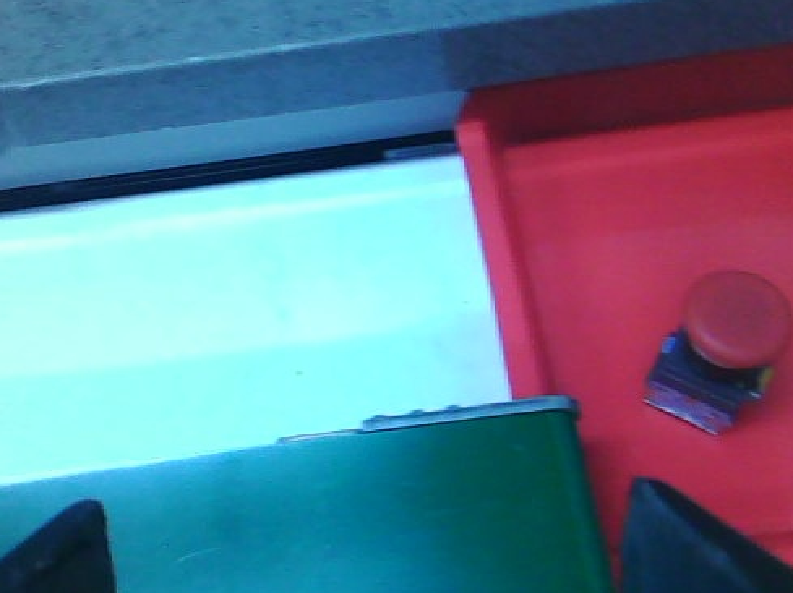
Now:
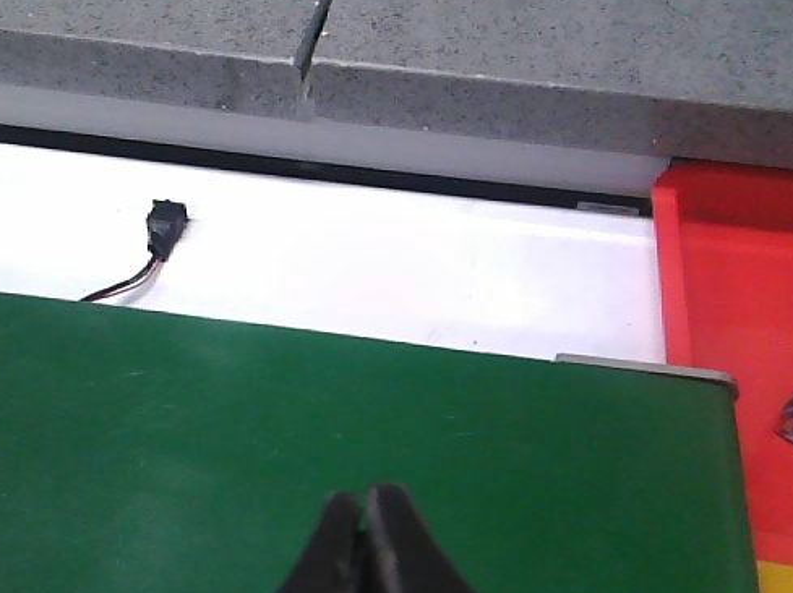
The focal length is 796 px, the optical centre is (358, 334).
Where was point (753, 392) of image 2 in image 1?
[610, 355]
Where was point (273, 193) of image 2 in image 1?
[26, 237]
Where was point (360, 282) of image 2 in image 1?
[148, 332]
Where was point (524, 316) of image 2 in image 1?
[342, 325]
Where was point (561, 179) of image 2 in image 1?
[354, 132]
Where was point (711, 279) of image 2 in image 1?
[546, 216]
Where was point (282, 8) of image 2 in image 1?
out of view
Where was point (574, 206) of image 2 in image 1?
[382, 158]
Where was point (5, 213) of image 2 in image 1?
out of view
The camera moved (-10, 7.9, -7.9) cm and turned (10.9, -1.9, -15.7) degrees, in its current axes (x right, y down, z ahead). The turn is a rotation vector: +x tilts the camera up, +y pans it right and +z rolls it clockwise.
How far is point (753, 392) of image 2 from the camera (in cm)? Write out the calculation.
Match in image 1: (610, 355)
Lens distortion: small
Without the rotation = (610, 355) rotated by (-10.9, 1.9, 15.7) degrees = (611, 583)
Shift in y = 583 - 392 = 191 px
Pixels from centre = 583 - 334 = 249 px
Depth = (focal length * move down - pixels from centre * move ahead) / shift = (796 * 7.9 - 249 * (-7.9)) / 191 = (6288.4 - (-1967.1)) / 191 = 8255.5 / 191 = 43.2 cm
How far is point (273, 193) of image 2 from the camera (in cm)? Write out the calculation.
Match in image 1: (26, 237)
Lens distortion: small
Without the rotation = (26, 237) rotated by (-10.9, 1.9, 15.7) degrees = (78, 307)
Shift in x = 78 - 273 = -195 px
Pixels from centre = 78 - 358 = -280 px
Depth = (focal length * move right - pixels from centre * move ahead) / shift = (796 * (-10) - (-280) * (-7.9)) / (-195) = (-7960 - 2212) / (-195) = -10172 / (-195) = 52.2 cm
